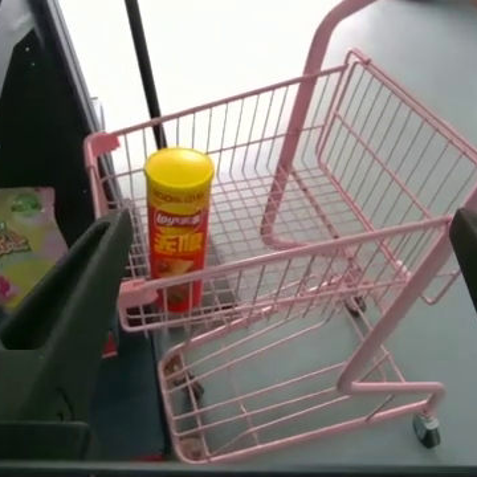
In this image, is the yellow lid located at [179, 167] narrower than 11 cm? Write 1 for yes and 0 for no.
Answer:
1
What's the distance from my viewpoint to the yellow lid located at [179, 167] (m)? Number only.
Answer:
0.43
